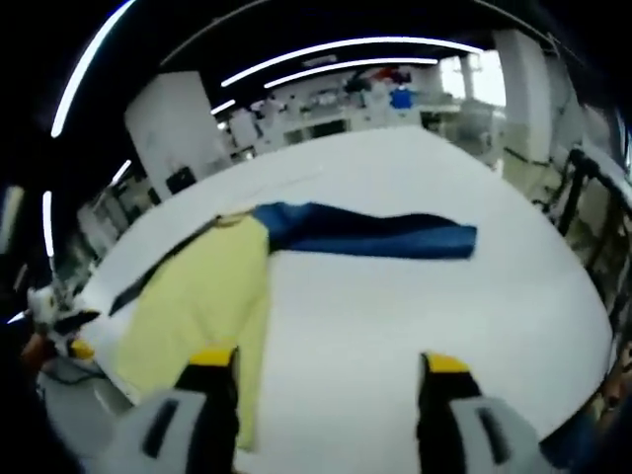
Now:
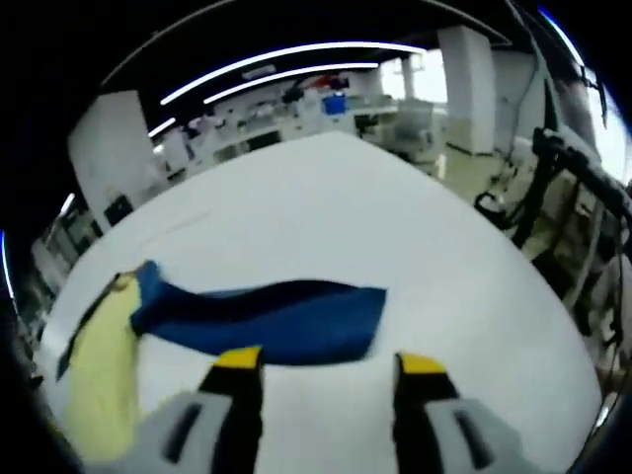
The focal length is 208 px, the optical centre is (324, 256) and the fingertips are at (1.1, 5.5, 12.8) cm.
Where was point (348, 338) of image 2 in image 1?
[455, 246]
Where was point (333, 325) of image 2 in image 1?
[446, 238]
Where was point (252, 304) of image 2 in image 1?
[383, 227]
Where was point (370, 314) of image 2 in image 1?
[469, 236]
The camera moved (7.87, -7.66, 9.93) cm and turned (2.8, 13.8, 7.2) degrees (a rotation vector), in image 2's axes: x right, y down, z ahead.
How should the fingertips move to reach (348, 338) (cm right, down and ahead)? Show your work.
Match in image 1: (455, 246)
Lens distortion: too large to triangulate
Depth by eye ≈ 14.2 cm
Right of the camera ≈ 1.7 cm
Down from the camera ≈ 6.0 cm
From the fingertips = (right, down, depth) − fingertips = (1.7, 6.0, 14.2) − (1.1, 5.5, 12.8) = (0.6, 0.5, 1.4) cm
Would closing now pinch that exact spot? maybe
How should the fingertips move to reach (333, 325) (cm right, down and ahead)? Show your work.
Match in image 1: (446, 238)
Lens distortion: too large to triangulate
Depth by eye ≈ 15.1 cm
Right of the camera ≈ 0.7 cm
Down from the camera ≈ 5.2 cm
From the fingertips = (right, down, depth) − fingertips = (0.7, 5.2, 15.1) − (1.1, 5.5, 12.8) = (-0.4, -0.3, 2.3) cm
Would closing now pinch that exact spot? no
